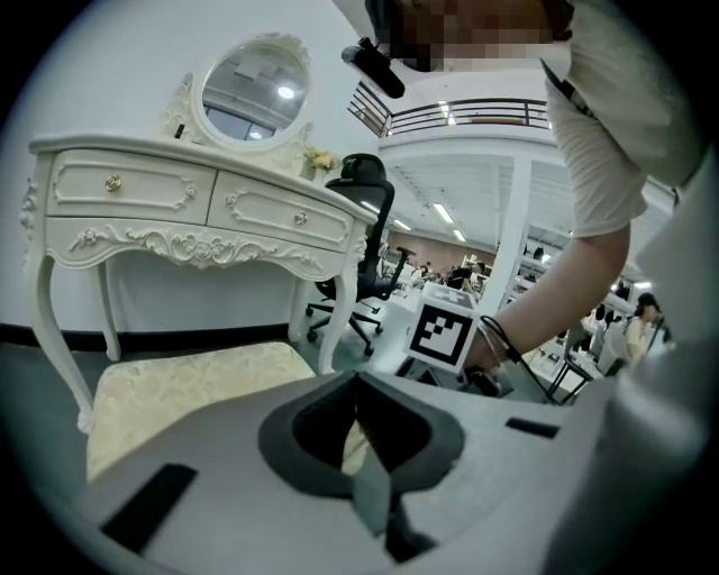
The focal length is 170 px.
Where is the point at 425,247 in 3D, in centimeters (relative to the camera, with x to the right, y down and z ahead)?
(212.0, -122.7, 514.5)

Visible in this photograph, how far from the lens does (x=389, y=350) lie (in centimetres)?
117.1

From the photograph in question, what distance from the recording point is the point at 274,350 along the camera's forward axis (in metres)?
0.27

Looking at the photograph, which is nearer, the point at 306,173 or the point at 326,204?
the point at 326,204

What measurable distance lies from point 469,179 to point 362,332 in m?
3.46

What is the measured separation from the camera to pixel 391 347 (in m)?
1.23

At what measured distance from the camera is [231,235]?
30.5cm

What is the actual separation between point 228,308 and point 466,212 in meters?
5.13

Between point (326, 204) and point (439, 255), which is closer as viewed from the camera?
point (326, 204)

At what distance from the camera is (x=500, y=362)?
0.15 metres

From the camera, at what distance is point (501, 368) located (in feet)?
0.52

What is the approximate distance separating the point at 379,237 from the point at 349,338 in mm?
732

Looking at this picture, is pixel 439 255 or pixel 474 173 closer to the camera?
pixel 474 173

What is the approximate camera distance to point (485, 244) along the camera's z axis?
4578mm

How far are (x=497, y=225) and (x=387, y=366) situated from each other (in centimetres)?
485.5

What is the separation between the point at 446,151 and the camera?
1944 millimetres

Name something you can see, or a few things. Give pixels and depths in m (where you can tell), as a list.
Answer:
- black office chair (361, 190): 0.807 m
- white dressing table (202, 213)

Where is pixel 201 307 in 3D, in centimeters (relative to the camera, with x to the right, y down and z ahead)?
(-70.9, 9.7, 59.5)
